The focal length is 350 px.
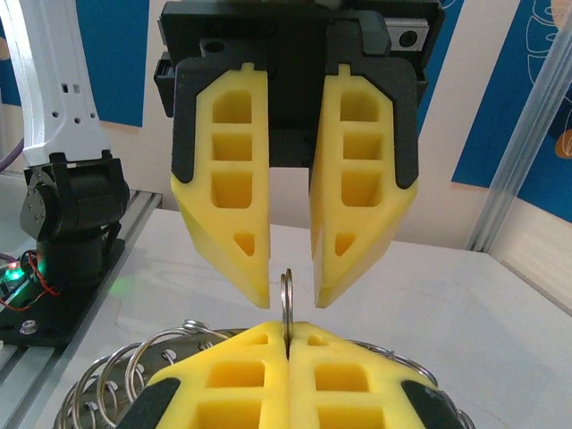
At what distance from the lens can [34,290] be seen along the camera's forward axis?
0.36m

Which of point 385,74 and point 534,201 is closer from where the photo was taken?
point 385,74

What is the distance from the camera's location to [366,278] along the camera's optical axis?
553 millimetres

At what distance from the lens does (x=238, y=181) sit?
0.09 m

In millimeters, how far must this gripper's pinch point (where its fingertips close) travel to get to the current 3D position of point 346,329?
356

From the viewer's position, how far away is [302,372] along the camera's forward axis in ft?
0.22

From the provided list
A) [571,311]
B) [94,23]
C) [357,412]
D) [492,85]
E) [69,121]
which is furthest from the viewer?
[492,85]

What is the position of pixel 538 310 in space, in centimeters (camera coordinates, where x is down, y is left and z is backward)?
(15.8, -41.8, -57.1)

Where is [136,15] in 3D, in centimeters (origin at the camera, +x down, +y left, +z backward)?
(-32.4, 24.1, -56.7)

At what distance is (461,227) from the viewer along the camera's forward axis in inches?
32.08

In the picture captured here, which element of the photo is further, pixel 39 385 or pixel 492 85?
pixel 492 85

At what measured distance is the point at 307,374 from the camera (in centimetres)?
6.6

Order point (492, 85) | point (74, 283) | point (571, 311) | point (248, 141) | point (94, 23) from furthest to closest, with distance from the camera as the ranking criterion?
point (492, 85) > point (571, 311) > point (94, 23) > point (74, 283) > point (248, 141)

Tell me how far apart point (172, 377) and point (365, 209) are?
5.9 centimetres

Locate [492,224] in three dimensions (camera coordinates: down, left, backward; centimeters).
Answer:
(2.3, -47.4, -79.6)

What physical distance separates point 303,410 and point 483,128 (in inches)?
32.07

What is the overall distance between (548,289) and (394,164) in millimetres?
746

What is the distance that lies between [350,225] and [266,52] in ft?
0.20

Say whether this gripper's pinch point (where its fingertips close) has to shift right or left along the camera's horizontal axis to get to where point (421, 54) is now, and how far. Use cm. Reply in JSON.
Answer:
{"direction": "right", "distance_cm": 5.0}

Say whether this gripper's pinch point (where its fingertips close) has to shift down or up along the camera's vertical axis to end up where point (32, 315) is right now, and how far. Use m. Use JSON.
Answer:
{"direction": "down", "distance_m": 0.063}

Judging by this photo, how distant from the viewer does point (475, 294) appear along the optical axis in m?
0.58

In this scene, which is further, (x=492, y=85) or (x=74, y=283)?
(x=492, y=85)

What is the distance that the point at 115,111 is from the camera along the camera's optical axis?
622mm

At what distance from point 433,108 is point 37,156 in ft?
2.18

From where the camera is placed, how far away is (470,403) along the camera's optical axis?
355 mm

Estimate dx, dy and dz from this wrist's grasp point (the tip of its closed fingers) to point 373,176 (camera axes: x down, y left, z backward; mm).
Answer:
(-44, -22, 0)

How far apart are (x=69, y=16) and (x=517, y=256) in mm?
847
